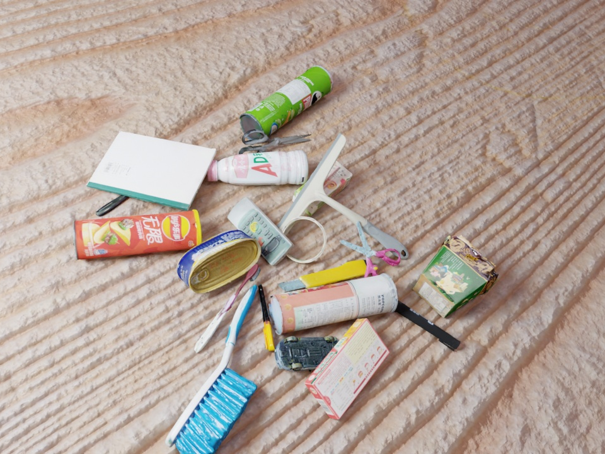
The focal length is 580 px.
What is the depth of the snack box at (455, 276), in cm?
105.4
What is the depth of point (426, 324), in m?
1.029
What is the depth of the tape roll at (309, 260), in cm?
106.9
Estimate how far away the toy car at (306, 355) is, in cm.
96.5
